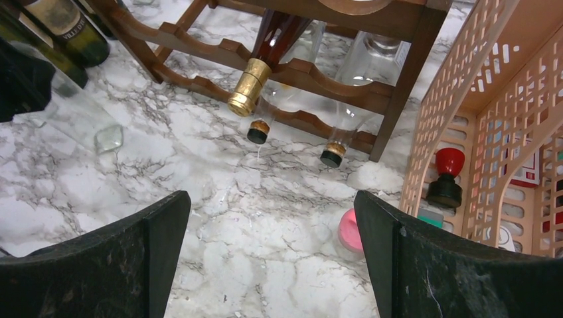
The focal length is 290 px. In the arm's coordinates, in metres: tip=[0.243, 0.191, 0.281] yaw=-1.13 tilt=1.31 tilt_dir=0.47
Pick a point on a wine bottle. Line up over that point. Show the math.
Wine bottle: pixel (282, 26)
Spot straight below the gripper: (305, 257)
Error right in the image ≈ -0.006 m
Error up in the image ≈ 0.240 m
Image right, in the arm's axes = (cos(yaw), sin(yaw)) = (cos(-1.13), sin(-1.13)) = (0.427, -0.904)
Image up, in the arm's axes = (-sin(yaw), cos(yaw)) = (0.904, 0.427)
Move = error right × image right + error up × image up = -0.006 × (0.427, -0.904) + 0.240 × (0.904, 0.427) = (0.214, 0.108) m
Goal = tip + move = (0.243, 0.191) + (0.214, 0.108) = (0.457, 0.299) m
Distance to move = √(0.214² + 0.108²) = 0.240 m
Lined up before the move (within 0.02 m)? 0.240 ≥ 0.02, so no
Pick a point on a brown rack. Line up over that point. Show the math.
Brown rack: pixel (409, 20)
Spot straight below the gripper: (305, 257)
Error right in the image ≈ 0.098 m
Error up in the image ≈ 0.135 m
Image right, in the arm's axes = (cos(yaw), sin(yaw)) = (cos(-1.13), sin(-1.13)) = (0.427, -0.904)
Image up, in the arm's axes = (-sin(yaw), cos(yaw)) = (0.904, 0.427)
Move = error right × image right + error up × image up = 0.098 × (0.427, -0.904) + 0.135 × (0.904, 0.427) = (0.164, -0.031) m
Goal = tip + move = (0.243, 0.191) + (0.164, -0.031) = (0.407, 0.160) m
Distance to move = √(0.164² + (-0.031)²) = 0.167 m
Lined up before the move (within 0.02 m)? 0.167 ≥ 0.02, so no
